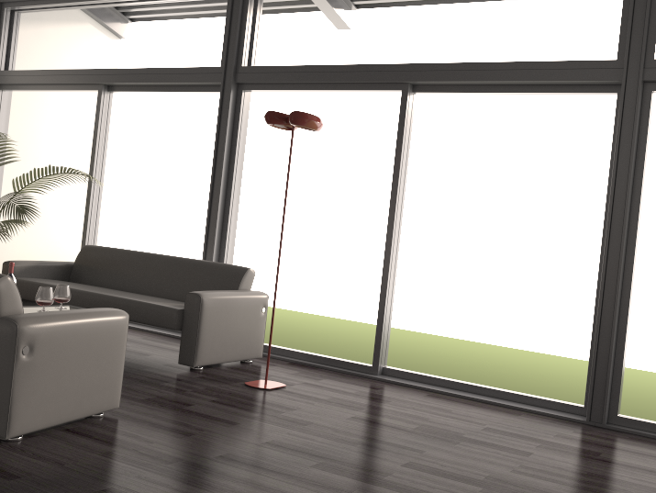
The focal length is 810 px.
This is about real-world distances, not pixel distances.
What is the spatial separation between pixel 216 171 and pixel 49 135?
11.0ft

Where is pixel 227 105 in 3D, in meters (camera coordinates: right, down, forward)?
(-0.86, -1.20, 6.85)

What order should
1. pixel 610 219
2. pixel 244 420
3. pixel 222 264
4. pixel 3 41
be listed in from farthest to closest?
pixel 3 41 > pixel 222 264 > pixel 610 219 > pixel 244 420

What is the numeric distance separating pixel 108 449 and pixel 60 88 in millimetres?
5354

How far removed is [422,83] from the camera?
6.02 meters

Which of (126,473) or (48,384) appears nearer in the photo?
(126,473)

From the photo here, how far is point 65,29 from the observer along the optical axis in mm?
9303

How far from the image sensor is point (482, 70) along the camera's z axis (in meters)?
5.74

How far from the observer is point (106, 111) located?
7780 mm

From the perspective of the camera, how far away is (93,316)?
3882 mm

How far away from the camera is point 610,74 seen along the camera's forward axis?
5296 mm

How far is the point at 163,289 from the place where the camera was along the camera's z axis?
254 inches

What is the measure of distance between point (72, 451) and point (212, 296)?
7.35 feet

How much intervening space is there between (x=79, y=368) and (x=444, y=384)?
116 inches

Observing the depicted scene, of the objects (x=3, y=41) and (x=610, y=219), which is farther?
(x=3, y=41)

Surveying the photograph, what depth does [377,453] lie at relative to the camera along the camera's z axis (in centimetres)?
397

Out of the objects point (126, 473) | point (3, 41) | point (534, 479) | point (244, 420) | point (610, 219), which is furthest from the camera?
point (3, 41)

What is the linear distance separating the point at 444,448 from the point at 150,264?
10.8 feet

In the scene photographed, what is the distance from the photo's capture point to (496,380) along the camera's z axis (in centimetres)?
662

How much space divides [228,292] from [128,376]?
101cm

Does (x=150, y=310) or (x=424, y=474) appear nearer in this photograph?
(x=424, y=474)

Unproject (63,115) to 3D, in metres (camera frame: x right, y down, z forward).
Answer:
(-3.09, -1.53, 9.41)

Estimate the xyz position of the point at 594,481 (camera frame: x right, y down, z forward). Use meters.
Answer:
(1.27, 1.12, 3.92)
